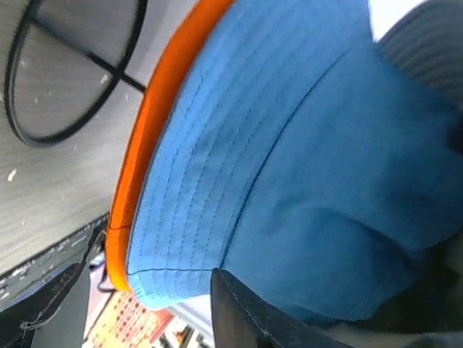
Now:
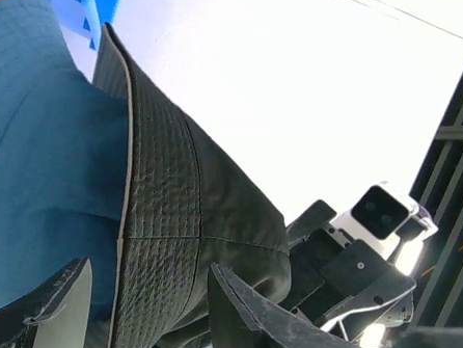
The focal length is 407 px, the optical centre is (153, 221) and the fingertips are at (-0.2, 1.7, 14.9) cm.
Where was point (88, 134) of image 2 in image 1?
[392, 131]
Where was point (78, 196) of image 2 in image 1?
[359, 203]
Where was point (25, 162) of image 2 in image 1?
[311, 149]
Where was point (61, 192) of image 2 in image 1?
[343, 193]
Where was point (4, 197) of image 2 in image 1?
[278, 182]
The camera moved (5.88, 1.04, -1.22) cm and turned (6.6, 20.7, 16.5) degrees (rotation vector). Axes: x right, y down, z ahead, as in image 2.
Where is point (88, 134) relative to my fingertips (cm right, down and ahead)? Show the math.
In image 1: (392, 131)
Lens distortion: small
Corrected for the turn = (392, 131) rotated by (-6.6, -20.7, -16.5) degrees = (198, 151)
Parallax in x = 198 - 88 = 110 px
Pixels from centre = 198 - 153 = 45 px
Depth = (focal length * move right - pixels from centre * move ahead) / parallax = (407 * 5.88 - 45 * (-1.22)) / 110 = (2393.16 - (-54.9)) / 110 = 2448.06 / 110 = 22.3 cm
Right of the camera = (x - centre x) * depth / focal length = (88 - 153) * 22.3 / 407 = -3.6 cm
Down from the camera = (y - centre y) * depth / focal length = (134 - 221) * 22.3 / 407 = -4.8 cm
Offset = (right, down, depth) - fingertips = (-3.6, -4.8, 22.3) - (-0.2, 1.7, 14.9) = (-3.4, -6.5, 7.4) cm
Between the fingers? no
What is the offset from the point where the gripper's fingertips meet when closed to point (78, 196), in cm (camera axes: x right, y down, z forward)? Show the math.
In image 1: (359, 203)
Lens distortion: small
Corrected for the turn = (359, 203) rotated by (-6.6, -20.7, -16.5) degrees = (193, 217)
Parallax in x = 193 - 78 = 115 px
Pixels from centre = 193 - 153 = 40 px
Depth = (focal length * move right - pixels from centre * move ahead) / parallax = (407 * 5.88 - 40 * (-1.22)) / 115 = (2393.16 - (-48.8)) / 115 = 2441.96 / 115 = 21.2 cm
Right of the camera = (x - centre x) * depth / focal length = (78 - 153) * 21.2 / 407 = -3.9 cm
Down from the camera = (y - centre y) * depth / focal length = (196 - 221) * 21.2 / 407 = -1.3 cm
Offset = (right, down, depth) - fingertips = (-3.9, -1.3, 21.2) - (-0.2, 1.7, 14.9) = (-3.7, -3.0, 6.3) cm
Between the fingers? no
